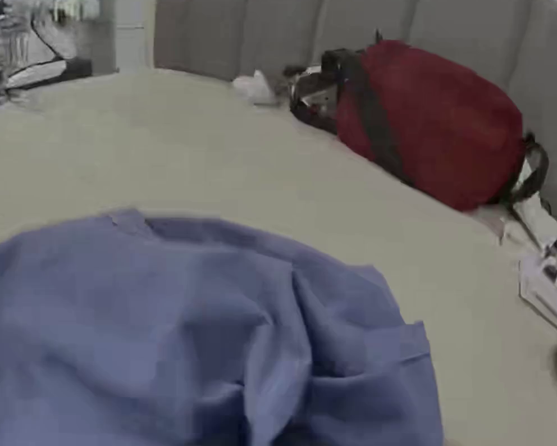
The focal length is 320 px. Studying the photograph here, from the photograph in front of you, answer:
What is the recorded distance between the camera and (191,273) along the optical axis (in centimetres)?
15.6

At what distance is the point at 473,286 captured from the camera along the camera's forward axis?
22.8 centimetres

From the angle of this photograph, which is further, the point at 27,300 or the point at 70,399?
the point at 27,300

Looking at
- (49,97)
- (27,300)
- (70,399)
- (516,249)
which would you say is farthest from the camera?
(49,97)

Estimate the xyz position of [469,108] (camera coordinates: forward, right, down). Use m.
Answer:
(0.323, 0.219, -0.142)

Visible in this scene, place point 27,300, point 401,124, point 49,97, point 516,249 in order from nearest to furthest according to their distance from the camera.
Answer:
point 27,300
point 516,249
point 401,124
point 49,97

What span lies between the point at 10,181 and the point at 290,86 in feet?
1.260

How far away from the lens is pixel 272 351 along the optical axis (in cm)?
13.2

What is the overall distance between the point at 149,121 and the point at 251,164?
0.175 meters

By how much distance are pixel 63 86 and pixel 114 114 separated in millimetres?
320

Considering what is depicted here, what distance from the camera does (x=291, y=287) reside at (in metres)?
0.159

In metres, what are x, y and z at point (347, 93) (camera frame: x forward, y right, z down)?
(0.383, 0.086, -0.165)

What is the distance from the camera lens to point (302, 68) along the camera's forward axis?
0.461m

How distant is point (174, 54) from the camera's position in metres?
0.707

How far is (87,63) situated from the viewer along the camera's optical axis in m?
2.069

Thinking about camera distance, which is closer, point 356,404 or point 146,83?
point 356,404

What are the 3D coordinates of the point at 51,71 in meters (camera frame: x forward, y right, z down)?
(1.874, -1.637, -1.249)

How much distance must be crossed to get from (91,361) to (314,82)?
43.3 cm

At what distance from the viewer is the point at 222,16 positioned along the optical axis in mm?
593

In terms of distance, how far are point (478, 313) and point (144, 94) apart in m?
0.562

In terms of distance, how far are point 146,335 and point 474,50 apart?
52.6 centimetres

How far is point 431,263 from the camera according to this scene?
23.8cm

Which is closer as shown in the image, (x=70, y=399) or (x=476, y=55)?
(x=70, y=399)
